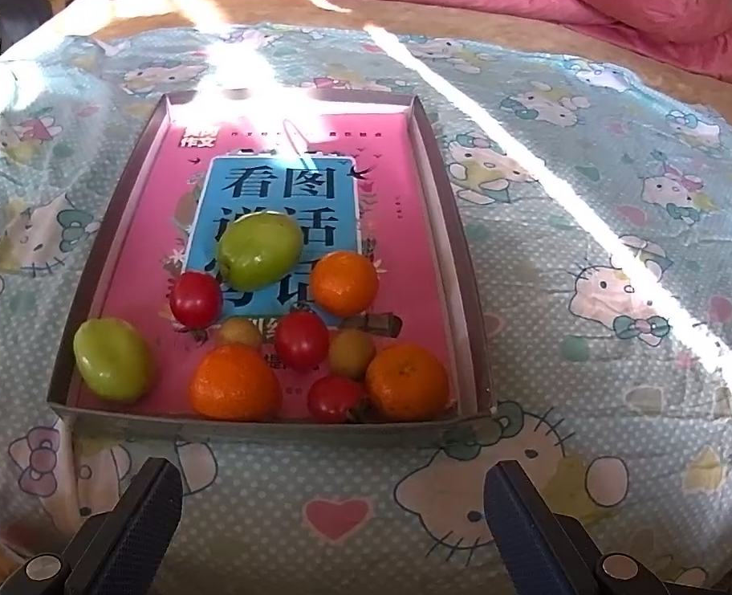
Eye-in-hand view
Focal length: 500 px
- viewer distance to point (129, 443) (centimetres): 23.1
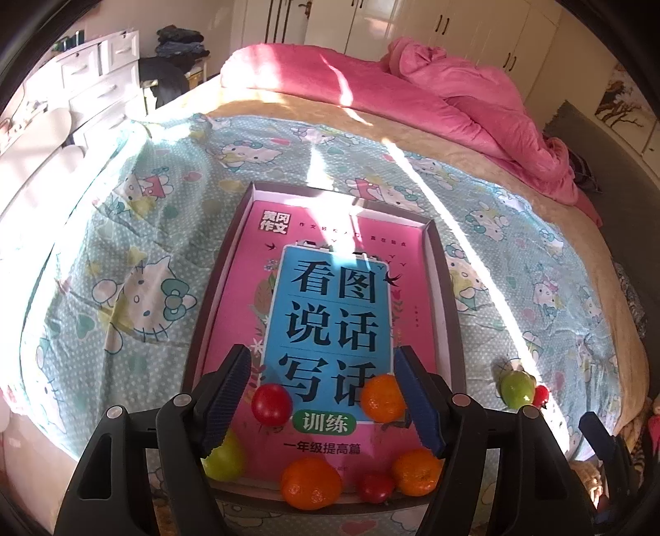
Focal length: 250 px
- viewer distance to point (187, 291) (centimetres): 21.2
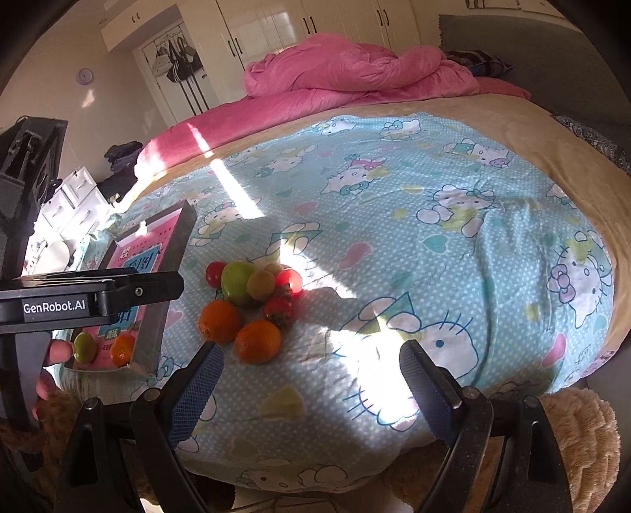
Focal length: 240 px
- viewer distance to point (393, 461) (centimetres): 14.2
